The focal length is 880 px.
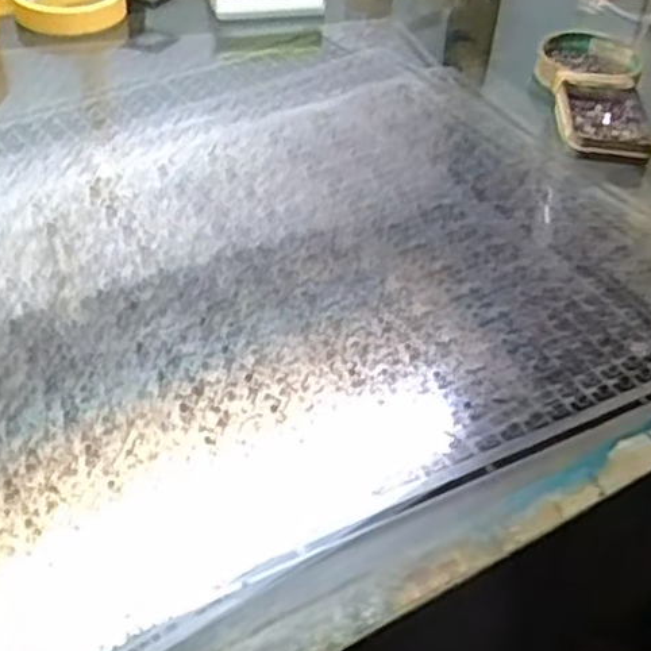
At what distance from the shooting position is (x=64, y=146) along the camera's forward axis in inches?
23.34

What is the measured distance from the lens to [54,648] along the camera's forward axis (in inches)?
13.39

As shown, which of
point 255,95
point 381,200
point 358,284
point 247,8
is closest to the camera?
point 358,284

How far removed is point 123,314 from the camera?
0.473 meters

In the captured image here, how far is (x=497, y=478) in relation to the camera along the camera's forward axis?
1.356 feet

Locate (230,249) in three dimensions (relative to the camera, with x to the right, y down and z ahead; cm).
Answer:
(-5.6, -4.5, 52.0)

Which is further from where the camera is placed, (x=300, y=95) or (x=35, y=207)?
(x=300, y=95)

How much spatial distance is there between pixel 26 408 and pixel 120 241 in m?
0.136

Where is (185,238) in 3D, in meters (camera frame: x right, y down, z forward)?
(-0.083, -0.052, 0.525)

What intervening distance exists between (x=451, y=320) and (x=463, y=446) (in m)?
0.088

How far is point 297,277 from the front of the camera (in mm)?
506

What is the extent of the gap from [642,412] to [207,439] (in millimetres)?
221

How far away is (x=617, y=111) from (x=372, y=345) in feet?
1.116

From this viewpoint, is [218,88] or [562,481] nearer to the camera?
[562,481]

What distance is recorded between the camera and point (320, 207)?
0.560 metres

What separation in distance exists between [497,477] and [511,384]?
6.0 centimetres

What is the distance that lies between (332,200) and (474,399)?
18.3 cm

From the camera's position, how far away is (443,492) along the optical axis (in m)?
0.405

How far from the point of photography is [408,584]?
0.374 metres

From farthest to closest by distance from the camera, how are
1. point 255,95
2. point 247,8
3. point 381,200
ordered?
point 247,8, point 255,95, point 381,200

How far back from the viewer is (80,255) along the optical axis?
0.510 meters

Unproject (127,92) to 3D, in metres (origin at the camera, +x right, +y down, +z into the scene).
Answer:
(-0.148, -0.174, 0.658)

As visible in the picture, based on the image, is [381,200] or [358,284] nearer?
[358,284]
